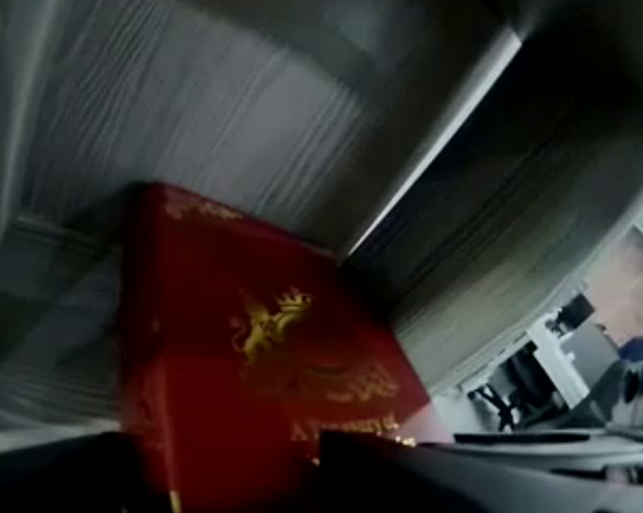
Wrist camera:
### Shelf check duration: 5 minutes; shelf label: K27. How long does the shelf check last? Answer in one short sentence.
The shelf check lasts 5 minutes.

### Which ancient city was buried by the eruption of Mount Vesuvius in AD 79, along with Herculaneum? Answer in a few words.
The Roman city of Pompeii

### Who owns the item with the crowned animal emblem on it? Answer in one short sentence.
I can't tell who owns it from the photo.

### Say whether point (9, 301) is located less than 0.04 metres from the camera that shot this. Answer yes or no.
No

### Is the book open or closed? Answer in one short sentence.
The book is closed.

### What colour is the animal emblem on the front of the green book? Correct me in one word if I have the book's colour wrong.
Red

